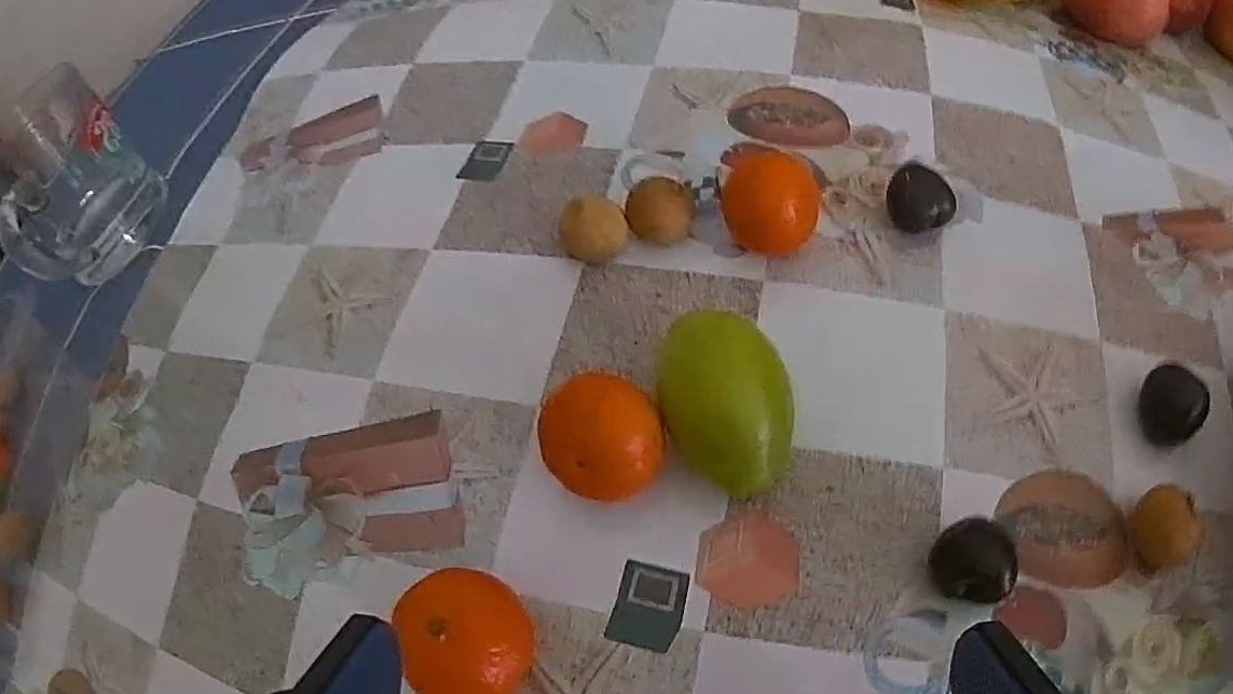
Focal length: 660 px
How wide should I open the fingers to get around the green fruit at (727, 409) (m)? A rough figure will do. 0.04 m.
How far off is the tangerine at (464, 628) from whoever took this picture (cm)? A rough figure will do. 16 cm.
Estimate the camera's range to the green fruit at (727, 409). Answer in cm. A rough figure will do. 18 cm.
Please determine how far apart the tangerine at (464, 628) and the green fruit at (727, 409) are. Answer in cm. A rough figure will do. 9 cm.
